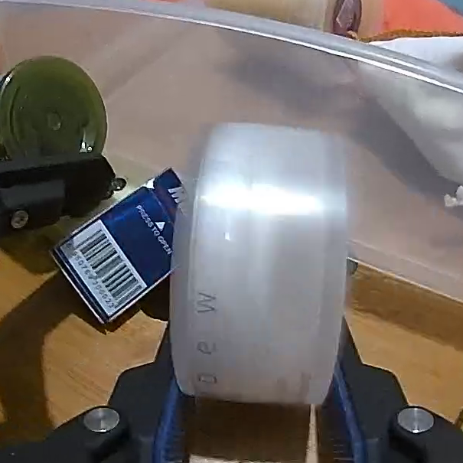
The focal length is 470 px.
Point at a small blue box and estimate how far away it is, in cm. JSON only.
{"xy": [127, 258], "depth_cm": 13.4}
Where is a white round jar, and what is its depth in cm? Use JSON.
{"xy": [261, 265], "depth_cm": 8.3}
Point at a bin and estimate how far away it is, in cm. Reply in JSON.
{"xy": [414, 181], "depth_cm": 12.4}
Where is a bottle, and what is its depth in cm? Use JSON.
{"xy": [39, 116], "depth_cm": 12.7}
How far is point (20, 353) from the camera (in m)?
0.12
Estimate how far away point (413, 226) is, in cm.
13.4
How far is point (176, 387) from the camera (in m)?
0.09
